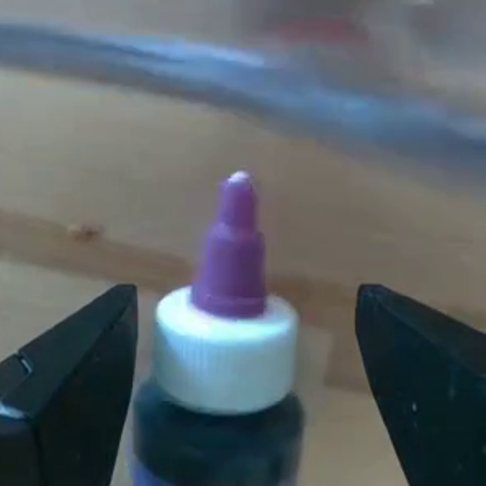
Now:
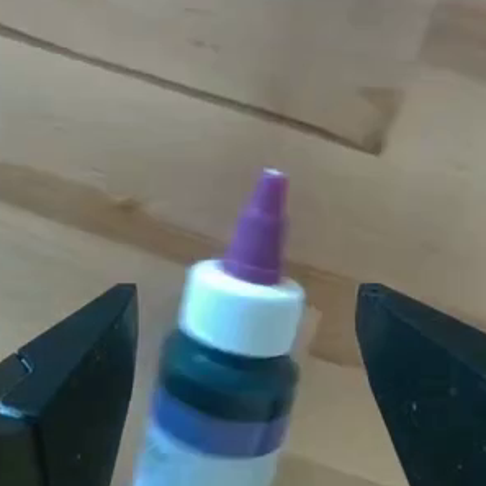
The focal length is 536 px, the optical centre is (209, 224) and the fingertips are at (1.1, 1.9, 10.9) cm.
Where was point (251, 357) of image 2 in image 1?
[240, 414]
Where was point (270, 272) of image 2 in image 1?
[254, 301]
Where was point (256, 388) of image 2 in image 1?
[251, 453]
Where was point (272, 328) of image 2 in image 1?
[263, 371]
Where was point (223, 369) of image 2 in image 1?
[209, 432]
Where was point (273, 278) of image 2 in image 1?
[259, 308]
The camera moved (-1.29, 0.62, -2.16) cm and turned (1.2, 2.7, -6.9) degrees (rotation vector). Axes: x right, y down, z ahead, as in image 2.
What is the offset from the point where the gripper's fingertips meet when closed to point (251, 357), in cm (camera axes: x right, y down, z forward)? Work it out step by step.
Match in image 1: (240, 414)
Lens distortion: small
Corrected for the turn = (240, 414) rotated by (-1.2, -2.7, 6.9) degrees = (191, 427)
Parallax in y = 427 - 357 = 70 px
Pixels from centre = 427 - 224 = 203 px
Depth = (focal length * move down - pixels from centre * move ahead) / parallax = (536 * 0.62 - 203 * (-2.16)) / 70 = (332.32 - (-438.48)) / 70 = 770.8 / 70 = 11.0 cm
Right of the camera = (x - centre x) * depth / focal length = (251 - 209) * 11.0 / 536 = 0.9 cm
Down from the camera = (y - centre y) * depth / focal length = (357 - 224) * 11.0 / 536 = 2.7 cm
From the fingertips = (right, down, depth) - fingertips = (0.9, 2.7, 11.0) - (1.1, 1.9, 10.9) = (-0.2, 0.8, 0.1) cm
If I closed now, would that point be between the fingertips? yes
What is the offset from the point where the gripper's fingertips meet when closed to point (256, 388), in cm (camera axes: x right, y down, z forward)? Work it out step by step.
Match in image 1: (251, 453)
Lens distortion: small
Corrected for the turn = (251, 453) rotated by (-1.2, -2.7, 6.9) degrees = (197, 468)
Parallax in y = 468 - 388 = 80 px
Pixels from centre = 468 - 224 = 244 px
Depth = (focal length * move down - pixels from centre * move ahead) / parallax = (536 * 0.62 - 244 * (-2.16)) / 80 = (332.32 - (-527.04)) / 80 = 859.36 / 80 = 10.7 cm
Right of the camera = (x - centre x) * depth / focal length = (256 - 209) * 10.7 / 536 = 0.9 cm
Down from the camera = (y - centre y) * depth / focal length = (388 - 224) * 10.7 / 536 = 3.3 cm
From the fingertips = (right, down, depth) - fingertips = (0.9, 3.3, 10.7) - (1.1, 1.9, 10.9) = (-0.2, 1.4, -0.2) cm
If I closed now, would that point be between the fingertips? maybe
